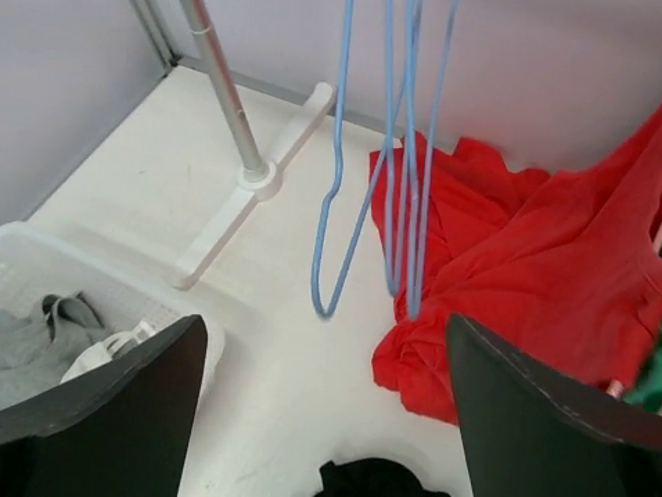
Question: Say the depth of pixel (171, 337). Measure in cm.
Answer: Pixel (171, 337) sits about 12.5 cm away.

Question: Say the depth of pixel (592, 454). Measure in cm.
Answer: Pixel (592, 454) sits about 6.8 cm away.

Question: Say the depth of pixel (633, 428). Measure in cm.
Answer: Pixel (633, 428) sits about 7.4 cm away.

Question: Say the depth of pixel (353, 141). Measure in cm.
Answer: Pixel (353, 141) sits about 77.7 cm away.

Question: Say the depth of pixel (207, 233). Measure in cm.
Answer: Pixel (207, 233) sits about 70.1 cm away.

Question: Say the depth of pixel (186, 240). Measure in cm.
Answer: Pixel (186, 240) sits about 72.4 cm away.

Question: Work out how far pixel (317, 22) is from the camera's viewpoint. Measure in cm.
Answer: Close to 71.9 cm.

